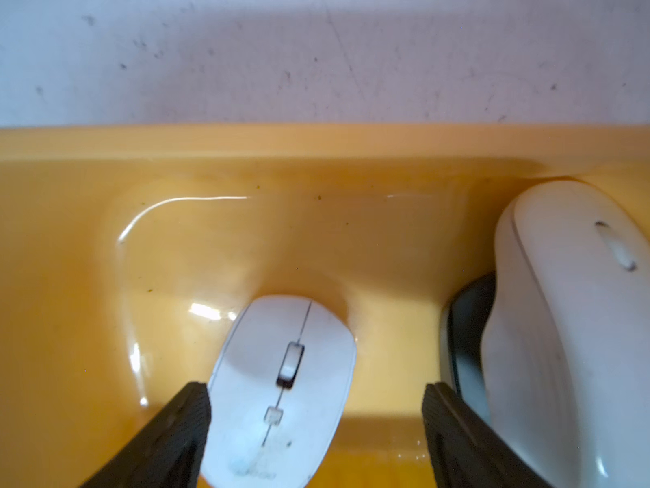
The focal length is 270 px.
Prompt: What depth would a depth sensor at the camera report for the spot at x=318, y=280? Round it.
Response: About 5 inches

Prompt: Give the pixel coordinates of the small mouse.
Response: x=283, y=380

